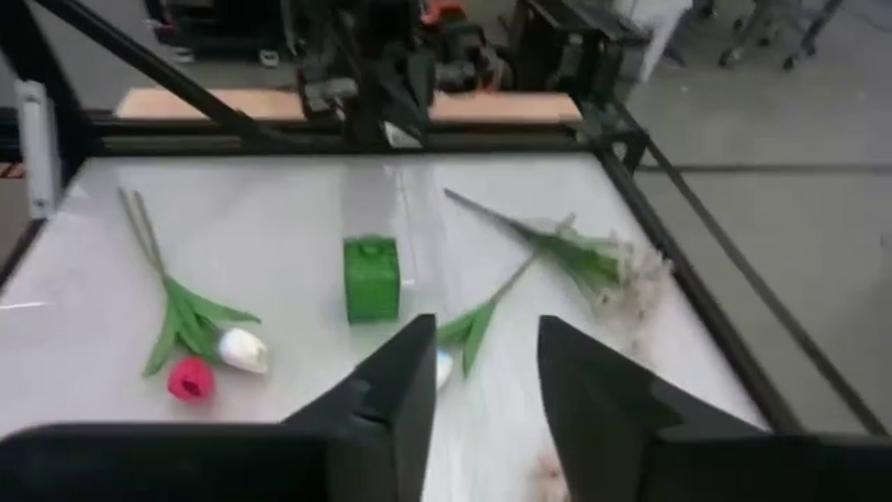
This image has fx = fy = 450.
**Question:** From this photo, how wide is the white tulip at x=240, y=347?
A. 42 millimeters
B. 29 millimeters
**Answer:** B.

**Question:** Next: overall length of the white tulip at x=240, y=347.
A. 27 millimeters
B. 43 millimeters
C. 16 millimeters
**Answer:** B.

